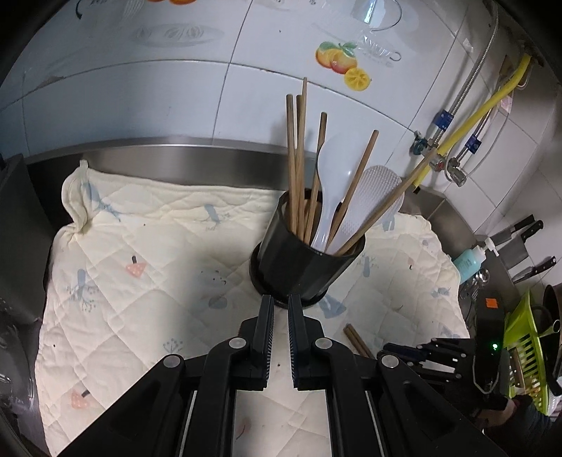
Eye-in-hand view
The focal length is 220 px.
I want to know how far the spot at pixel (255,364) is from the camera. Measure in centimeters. Around 7.4cm
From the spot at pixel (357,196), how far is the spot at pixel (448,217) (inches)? Around 18.9in
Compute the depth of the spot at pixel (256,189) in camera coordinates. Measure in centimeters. Around 31.8cm
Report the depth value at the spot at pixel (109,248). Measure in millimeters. Around 224mm
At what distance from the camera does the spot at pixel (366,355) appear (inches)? Around 9.7in
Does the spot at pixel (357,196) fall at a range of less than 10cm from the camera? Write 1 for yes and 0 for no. 0
